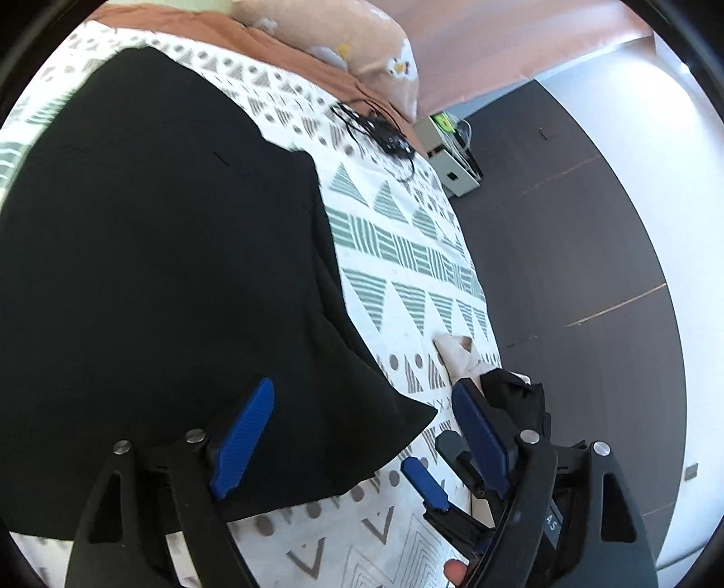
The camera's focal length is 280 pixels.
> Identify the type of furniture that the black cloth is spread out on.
A bed
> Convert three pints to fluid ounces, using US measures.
Three US pints equal 48 US fluid ounces.
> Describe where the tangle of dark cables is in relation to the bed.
The tangle of dark cables is lying on the bed, near the pillow.
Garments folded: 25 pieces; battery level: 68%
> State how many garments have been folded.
25 pieces have been folded.
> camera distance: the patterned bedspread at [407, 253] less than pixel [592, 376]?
yes
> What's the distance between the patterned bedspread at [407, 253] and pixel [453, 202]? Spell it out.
one hundred twenty-six centimetres
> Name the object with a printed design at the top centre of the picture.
A pillow
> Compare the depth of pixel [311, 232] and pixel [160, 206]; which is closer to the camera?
pixel [160, 206]
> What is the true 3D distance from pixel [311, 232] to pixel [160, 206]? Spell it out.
fourteen centimetres
